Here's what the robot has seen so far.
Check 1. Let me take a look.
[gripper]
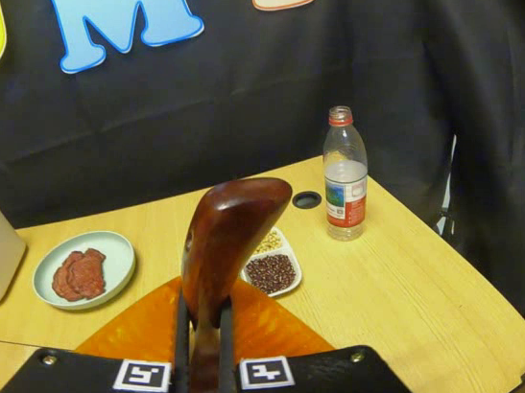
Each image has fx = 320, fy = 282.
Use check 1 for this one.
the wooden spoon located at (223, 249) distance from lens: 0.093 m
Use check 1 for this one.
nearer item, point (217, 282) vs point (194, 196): Point (217, 282)
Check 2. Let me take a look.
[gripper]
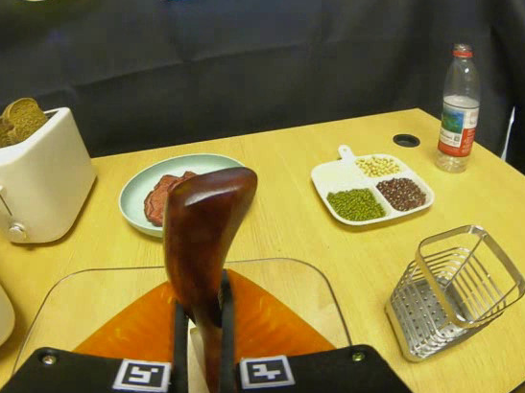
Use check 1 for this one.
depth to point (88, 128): 0.624 m
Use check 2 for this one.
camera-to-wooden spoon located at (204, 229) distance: 0.092 m
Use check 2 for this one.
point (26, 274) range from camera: 0.319 m
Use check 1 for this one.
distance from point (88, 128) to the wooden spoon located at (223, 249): 0.689 m
